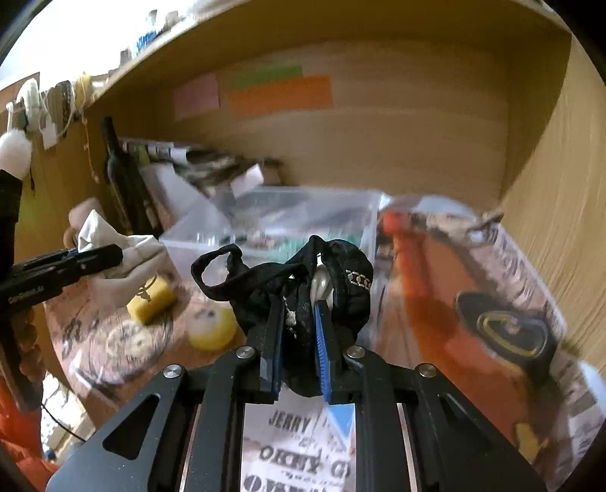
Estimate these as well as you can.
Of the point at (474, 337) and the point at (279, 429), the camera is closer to the point at (279, 429).
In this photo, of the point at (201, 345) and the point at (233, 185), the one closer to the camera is the point at (201, 345).
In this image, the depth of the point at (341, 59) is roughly 284 millimeters.
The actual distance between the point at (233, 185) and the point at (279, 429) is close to 393 millimeters.
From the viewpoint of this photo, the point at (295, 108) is 365 millimeters away.
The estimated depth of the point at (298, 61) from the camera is 307 millimeters.
